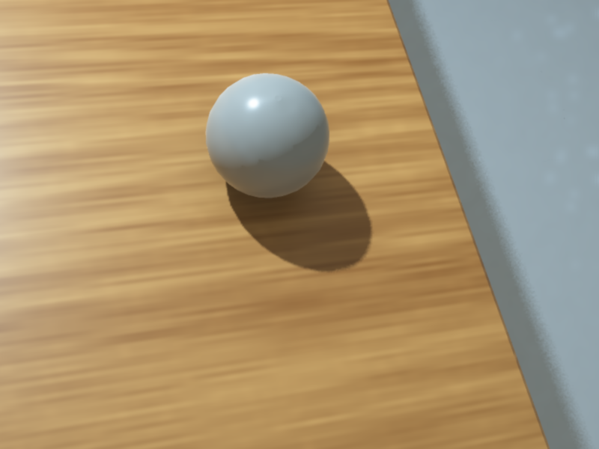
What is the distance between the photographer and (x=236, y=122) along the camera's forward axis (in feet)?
0.93

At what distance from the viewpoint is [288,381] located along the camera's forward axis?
0.28m

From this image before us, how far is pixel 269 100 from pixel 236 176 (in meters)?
0.03

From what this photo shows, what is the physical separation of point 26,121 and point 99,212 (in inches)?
1.79

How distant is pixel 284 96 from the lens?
28.5 cm

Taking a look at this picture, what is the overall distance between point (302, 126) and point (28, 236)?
98 mm

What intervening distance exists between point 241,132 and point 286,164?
18mm

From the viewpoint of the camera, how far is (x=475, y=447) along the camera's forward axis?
284 mm

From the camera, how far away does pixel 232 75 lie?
34.0 centimetres

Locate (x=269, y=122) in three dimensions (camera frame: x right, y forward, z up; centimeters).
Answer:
(-1.0, 28.1, 3.3)

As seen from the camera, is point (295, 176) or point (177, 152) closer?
point (295, 176)

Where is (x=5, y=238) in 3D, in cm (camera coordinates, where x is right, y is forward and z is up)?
(-9.7, 28.9, -0.5)

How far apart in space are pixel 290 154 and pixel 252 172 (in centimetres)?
1.4

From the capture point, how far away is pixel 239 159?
0.29 meters

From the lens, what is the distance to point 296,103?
286 millimetres

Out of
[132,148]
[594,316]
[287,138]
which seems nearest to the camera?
[287,138]

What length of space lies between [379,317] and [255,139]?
75 millimetres

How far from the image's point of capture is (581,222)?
1165mm

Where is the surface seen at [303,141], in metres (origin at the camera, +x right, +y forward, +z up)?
(0.001, 0.285, 0.027)

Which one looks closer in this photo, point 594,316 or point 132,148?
point 132,148

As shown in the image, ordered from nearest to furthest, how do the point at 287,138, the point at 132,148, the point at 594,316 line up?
the point at 287,138 → the point at 132,148 → the point at 594,316

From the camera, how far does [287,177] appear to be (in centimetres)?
29.0
